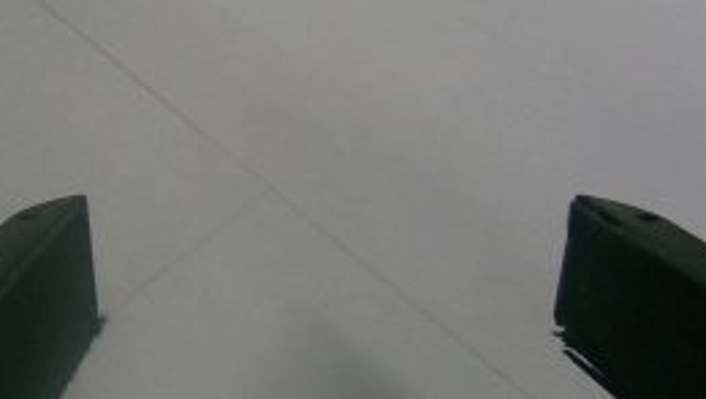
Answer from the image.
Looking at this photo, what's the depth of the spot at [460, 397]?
about 0.148 m
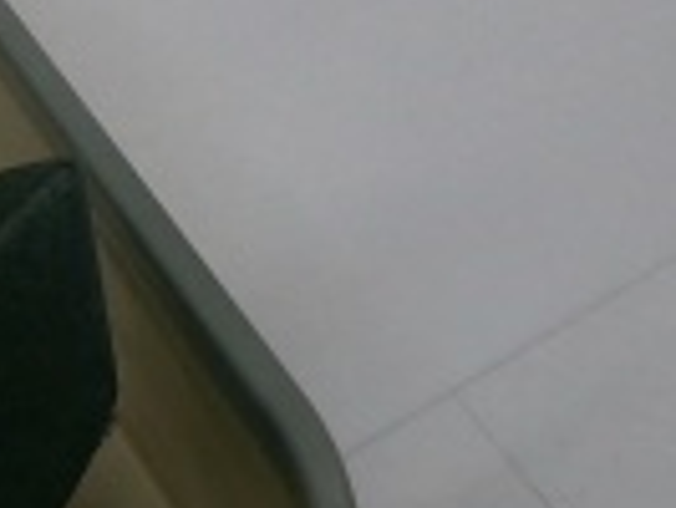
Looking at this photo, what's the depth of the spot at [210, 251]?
about 0.243 m
